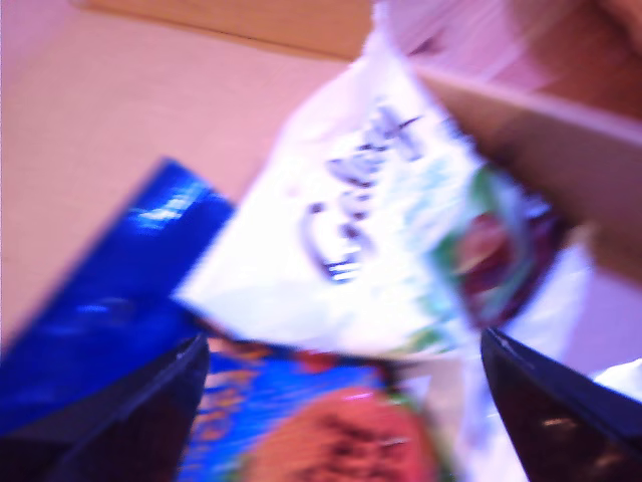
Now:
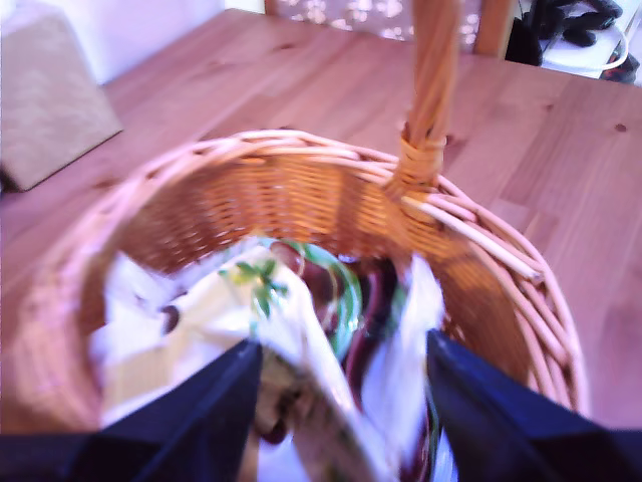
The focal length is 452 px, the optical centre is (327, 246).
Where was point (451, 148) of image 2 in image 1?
out of view
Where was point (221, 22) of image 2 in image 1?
out of view
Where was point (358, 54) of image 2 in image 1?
out of view
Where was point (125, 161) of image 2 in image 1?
out of view
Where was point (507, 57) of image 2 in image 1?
out of view
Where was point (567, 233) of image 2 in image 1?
out of view
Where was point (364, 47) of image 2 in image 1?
out of view
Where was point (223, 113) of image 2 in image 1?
out of view
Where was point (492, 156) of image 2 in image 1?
out of view
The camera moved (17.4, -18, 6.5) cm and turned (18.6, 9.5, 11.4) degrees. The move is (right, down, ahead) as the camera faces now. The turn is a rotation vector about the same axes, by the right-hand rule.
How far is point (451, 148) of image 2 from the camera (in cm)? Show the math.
Match in image 1: out of view, so can't triangulate
Depth ≈ 39.8 cm
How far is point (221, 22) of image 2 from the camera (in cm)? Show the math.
Match in image 1: out of view, so can't triangulate
Depth ≈ 62.0 cm
